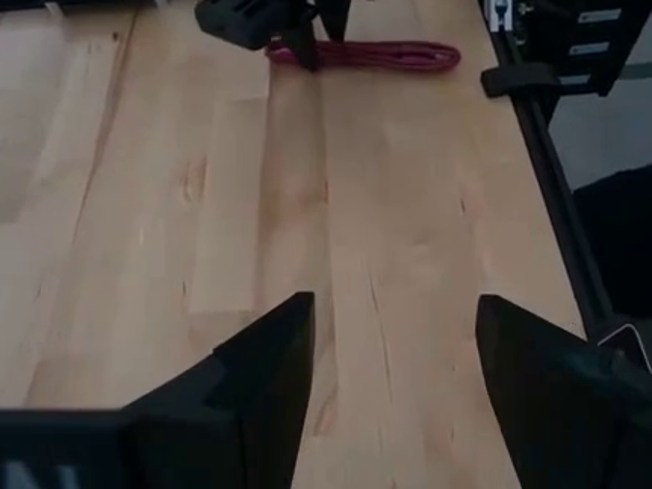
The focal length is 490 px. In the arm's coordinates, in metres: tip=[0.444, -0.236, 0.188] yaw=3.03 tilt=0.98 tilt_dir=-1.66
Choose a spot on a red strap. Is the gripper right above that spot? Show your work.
Red strap: at (413, 56)
Where the gripper would land: (391, 479)
Offset right in the image ≈ 0.030 m
Offset up in the image ≈ 0.322 m
Image right, in the arm's axes = (cos(yaw), sin(yaw)) = (cos(3.03), sin(3.03)) = (-0.994, 0.111)
Image up, in the arm's axes = (-sin(yaw), cos(yaw)) = (-0.111, -0.994)
Move = offset right * image right + offset up * image up = 0.030 * (-0.994, 0.111) + 0.322 * (-0.111, -0.994) = (-0.066, -0.317) m
Target = tip + move = (0.444, -0.236) + (-0.066, -0.317) = (0.378, -0.553) m
Length of the move = sqrt((-0.066)^2 + (-0.317)^2) = 0.324 m
Lined up (within 0.02 m)? 0.324 >= 0.02, so no
